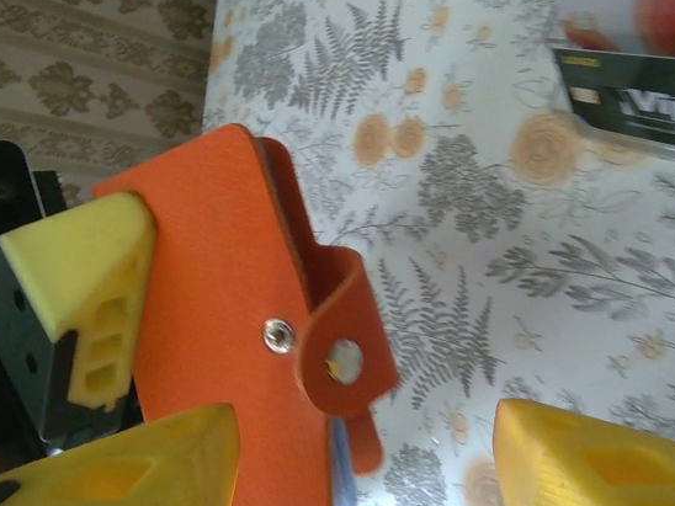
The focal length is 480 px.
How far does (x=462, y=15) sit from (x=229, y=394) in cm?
27.7

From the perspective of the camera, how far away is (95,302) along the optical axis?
128 millimetres

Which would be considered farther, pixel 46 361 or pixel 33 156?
pixel 33 156

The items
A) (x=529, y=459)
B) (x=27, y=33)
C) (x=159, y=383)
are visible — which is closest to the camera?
(x=529, y=459)

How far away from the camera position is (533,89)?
256 millimetres

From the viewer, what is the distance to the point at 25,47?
0.591 metres

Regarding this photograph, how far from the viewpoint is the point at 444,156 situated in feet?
1.007

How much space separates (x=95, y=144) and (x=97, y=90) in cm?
7.1

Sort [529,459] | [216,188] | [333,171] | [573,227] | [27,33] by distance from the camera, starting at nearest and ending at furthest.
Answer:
[529,459], [216,188], [573,227], [333,171], [27,33]

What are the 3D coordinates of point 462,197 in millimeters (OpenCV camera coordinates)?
(77, -34, 293)

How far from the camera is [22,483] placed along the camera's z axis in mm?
66

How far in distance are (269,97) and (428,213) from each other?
26.4cm

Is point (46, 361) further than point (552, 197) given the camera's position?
No

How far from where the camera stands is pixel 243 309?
0.122 meters

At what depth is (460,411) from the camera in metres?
0.286

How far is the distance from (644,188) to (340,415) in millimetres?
183

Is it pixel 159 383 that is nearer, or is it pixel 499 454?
pixel 499 454

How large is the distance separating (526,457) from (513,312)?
19.6 cm

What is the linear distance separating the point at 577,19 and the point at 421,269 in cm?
17.2

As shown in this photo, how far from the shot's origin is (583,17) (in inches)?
7.30

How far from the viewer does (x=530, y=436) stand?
7.5 centimetres

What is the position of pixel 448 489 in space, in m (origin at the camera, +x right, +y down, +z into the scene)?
(0.068, 0.143, 0.290)

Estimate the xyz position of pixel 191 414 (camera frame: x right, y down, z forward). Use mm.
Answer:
(-26, 28, 86)
